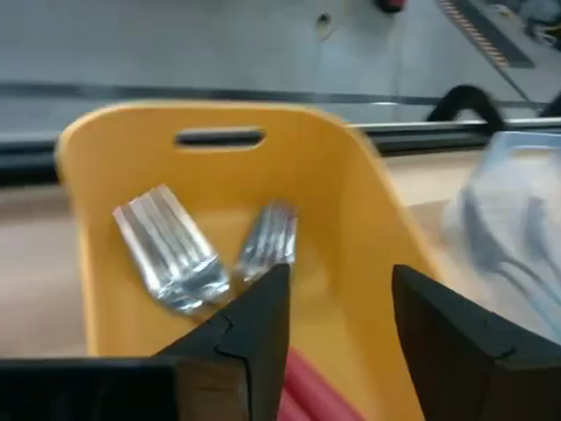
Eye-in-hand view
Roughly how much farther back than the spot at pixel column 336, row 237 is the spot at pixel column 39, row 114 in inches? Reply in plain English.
It's 43.7 in deeper.
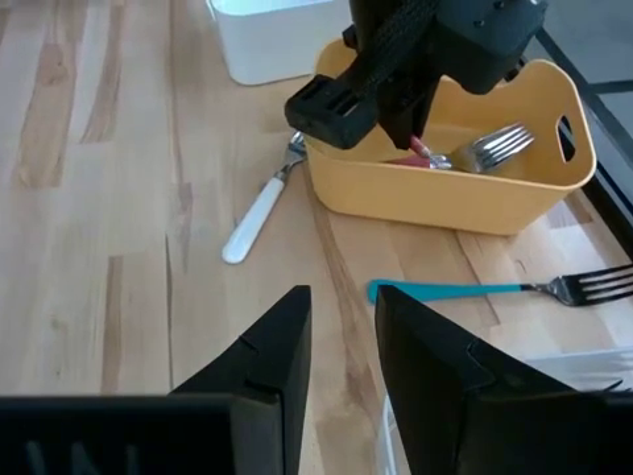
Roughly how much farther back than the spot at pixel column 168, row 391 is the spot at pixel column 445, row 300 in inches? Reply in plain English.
It's 1.7 in deeper.
